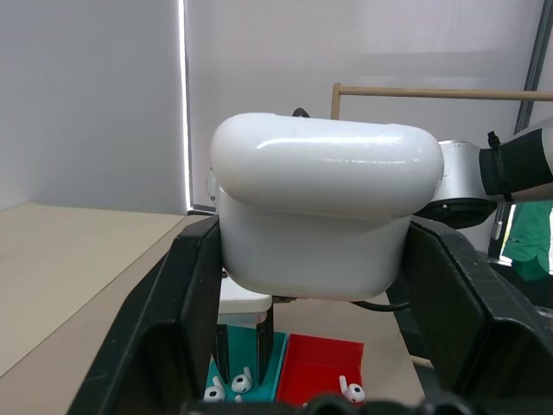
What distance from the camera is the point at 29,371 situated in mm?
321

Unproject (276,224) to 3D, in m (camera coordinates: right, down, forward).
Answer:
(0.000, 0.004, 0.087)

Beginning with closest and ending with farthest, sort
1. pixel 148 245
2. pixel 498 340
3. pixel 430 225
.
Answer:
pixel 498 340
pixel 430 225
pixel 148 245

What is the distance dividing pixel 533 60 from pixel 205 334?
1.370 m

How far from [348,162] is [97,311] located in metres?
0.445

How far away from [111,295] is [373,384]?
0.351 meters

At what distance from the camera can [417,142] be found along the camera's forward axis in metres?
0.075

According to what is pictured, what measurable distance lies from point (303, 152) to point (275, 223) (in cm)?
2.1

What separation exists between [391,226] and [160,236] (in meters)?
0.646

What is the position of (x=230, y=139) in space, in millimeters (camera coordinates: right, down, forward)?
(-11, -16, 76)

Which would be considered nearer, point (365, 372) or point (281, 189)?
point (281, 189)

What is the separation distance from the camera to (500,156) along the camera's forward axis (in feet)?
0.931

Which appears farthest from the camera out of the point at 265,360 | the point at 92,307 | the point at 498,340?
the point at 92,307

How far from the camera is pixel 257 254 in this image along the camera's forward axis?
3.52 inches

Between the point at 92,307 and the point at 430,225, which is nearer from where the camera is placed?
the point at 430,225

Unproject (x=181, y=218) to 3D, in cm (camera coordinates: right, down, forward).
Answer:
(-22.3, 2.1, 77.9)

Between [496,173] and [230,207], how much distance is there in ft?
0.911

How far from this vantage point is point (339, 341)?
33.0 cm

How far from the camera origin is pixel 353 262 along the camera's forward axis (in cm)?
8.9

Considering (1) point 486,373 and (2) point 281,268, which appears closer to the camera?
(1) point 486,373

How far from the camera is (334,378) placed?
0.320 metres

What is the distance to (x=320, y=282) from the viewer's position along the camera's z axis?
3.60 inches

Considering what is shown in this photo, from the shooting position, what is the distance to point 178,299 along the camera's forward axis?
6.3 cm
